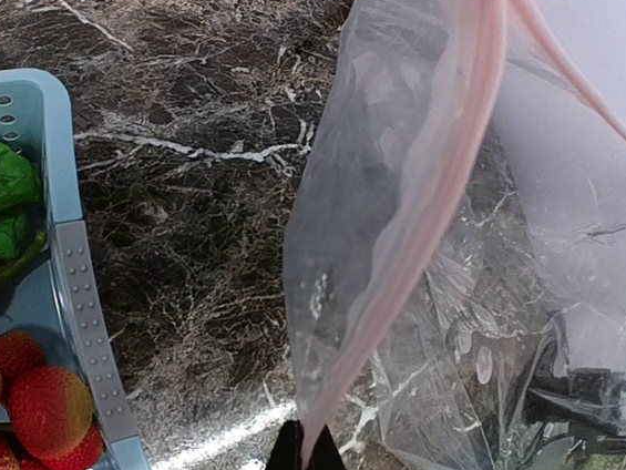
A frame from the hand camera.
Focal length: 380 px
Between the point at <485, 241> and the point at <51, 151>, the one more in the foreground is the point at <51, 151>.
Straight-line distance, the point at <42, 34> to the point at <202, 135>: 0.138 metres.
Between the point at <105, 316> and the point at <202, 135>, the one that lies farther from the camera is the point at <202, 135>.
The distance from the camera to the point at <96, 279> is 0.187 metres.
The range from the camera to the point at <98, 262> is 0.189 metres.
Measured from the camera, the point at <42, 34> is 0.183 metres away.
